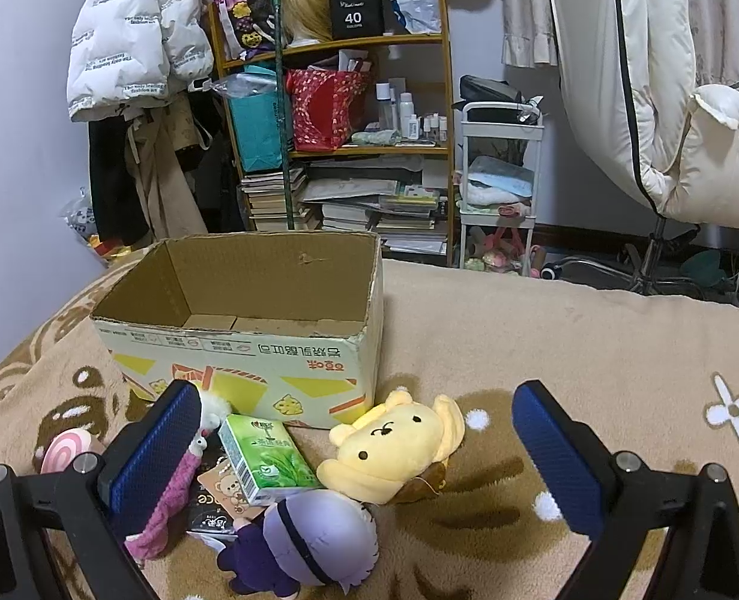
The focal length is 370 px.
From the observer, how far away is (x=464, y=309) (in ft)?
1.383

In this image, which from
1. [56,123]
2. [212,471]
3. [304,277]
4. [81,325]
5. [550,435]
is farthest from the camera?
[56,123]

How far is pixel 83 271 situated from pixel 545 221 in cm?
176.8

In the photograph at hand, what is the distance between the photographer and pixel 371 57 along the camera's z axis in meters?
0.975

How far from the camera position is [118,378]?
0.344 metres

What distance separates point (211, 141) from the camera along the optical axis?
1135mm

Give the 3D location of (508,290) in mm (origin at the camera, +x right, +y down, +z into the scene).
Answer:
(176, -10, 445)

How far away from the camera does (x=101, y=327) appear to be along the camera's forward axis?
0.846 ft

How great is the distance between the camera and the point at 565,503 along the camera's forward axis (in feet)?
0.233

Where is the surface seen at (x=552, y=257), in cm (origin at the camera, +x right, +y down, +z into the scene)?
(66.2, -14.6, 121.6)

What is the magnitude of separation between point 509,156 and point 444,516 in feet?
3.362

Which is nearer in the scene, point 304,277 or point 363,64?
point 304,277

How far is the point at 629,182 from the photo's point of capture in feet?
1.790

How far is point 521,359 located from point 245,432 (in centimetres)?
26.4

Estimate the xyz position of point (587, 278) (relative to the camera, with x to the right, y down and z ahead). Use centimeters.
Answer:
(72.3, -6.2, 107.5)

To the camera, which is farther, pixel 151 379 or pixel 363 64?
pixel 363 64

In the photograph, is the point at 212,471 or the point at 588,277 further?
the point at 588,277

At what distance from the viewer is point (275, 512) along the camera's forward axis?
211 millimetres

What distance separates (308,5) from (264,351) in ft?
3.386

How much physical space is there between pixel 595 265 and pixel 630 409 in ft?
2.986

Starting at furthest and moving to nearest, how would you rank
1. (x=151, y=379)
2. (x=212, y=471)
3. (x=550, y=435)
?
(x=151, y=379), (x=212, y=471), (x=550, y=435)

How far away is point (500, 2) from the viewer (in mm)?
841

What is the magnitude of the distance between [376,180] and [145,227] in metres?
0.803
